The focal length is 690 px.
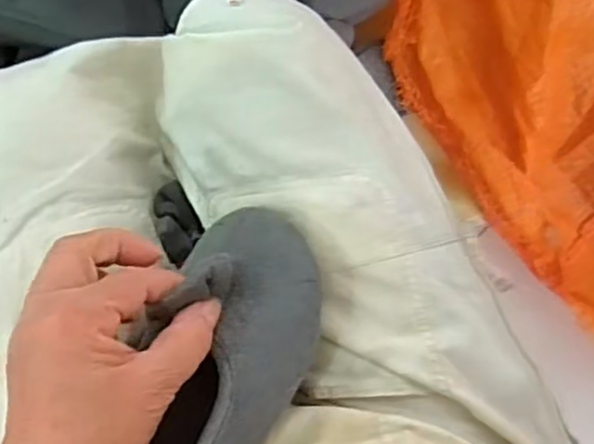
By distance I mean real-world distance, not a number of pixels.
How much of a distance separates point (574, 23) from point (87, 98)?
562mm

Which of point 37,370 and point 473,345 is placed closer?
point 37,370

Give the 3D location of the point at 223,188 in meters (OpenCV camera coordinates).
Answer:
(-0.044, -0.021, 0.428)

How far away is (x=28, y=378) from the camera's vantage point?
317 millimetres

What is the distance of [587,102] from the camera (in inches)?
31.40

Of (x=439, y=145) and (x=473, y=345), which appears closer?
(x=473, y=345)

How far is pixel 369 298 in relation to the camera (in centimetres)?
40.5

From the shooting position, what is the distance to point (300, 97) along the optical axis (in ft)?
1.307

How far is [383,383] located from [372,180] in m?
0.121

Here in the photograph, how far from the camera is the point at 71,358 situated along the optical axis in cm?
31.1

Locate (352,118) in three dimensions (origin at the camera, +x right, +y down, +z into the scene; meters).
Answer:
(0.034, -0.063, 0.409)

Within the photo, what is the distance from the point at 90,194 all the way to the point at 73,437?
0.155m

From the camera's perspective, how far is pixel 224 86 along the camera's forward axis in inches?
15.60

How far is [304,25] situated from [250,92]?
55mm

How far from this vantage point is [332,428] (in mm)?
391

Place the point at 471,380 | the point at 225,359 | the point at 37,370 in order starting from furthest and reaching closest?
1. the point at 471,380
2. the point at 225,359
3. the point at 37,370

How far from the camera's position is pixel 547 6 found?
73.0 cm

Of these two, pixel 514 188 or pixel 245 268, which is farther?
pixel 514 188

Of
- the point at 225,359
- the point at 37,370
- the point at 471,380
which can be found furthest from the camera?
the point at 471,380

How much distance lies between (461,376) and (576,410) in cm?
68.8

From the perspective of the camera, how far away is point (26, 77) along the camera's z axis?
1.388 ft

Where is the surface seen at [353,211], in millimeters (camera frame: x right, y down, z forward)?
(33, -6, 395)

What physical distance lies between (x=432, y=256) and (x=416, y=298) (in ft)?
0.101
